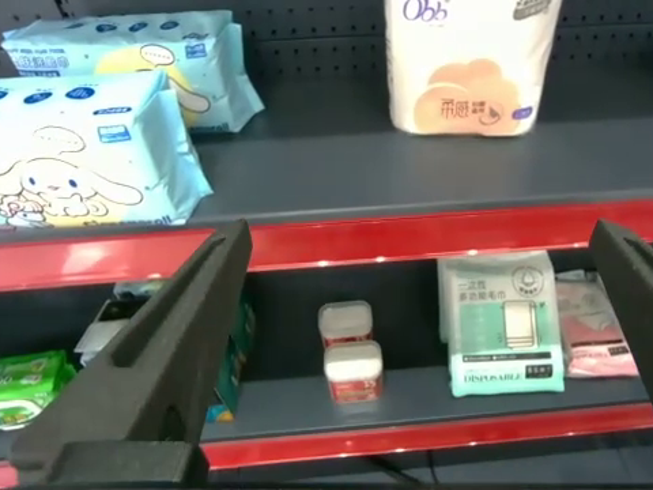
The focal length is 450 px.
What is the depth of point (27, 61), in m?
0.43
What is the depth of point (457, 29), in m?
0.39
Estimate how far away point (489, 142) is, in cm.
45.6
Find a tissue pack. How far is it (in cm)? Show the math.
Pixel: (78, 157)
Endpoints: (78, 77), (83, 224)
Apparent span = √((83 - 78)² + (224 - 77)²) = 147 px
Physical span ≈ 11.6 cm
Distance = focal length · physical span / apparent span = 450 · 11.6 / 147 = 35.5 cm
